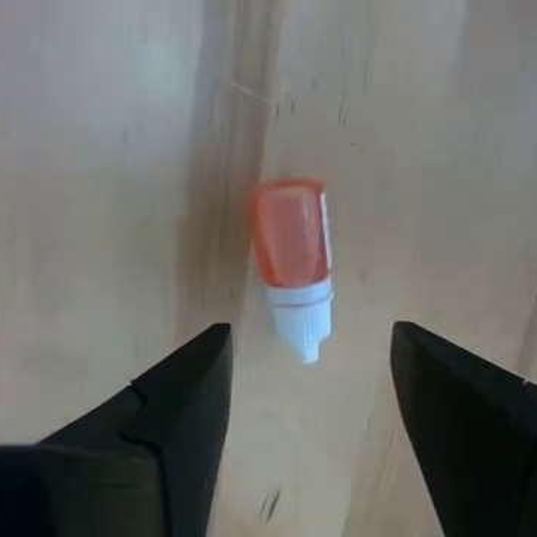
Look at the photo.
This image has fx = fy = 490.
Q1. will need to grip the bottle at [290, 214], how wide is it
(in inches) Tell me briefly.
A1. About 0.7 in.

Q2. camera to the bottle at [290, 214] distance pls
(in inches) Tell me briefly.
A2. Maybe 4.8 in.

Q3. Longest side of the bottle at [290, 214] — how long, in inches? Tell me briefly.
A3. Roughly 1.9 in at its longest.

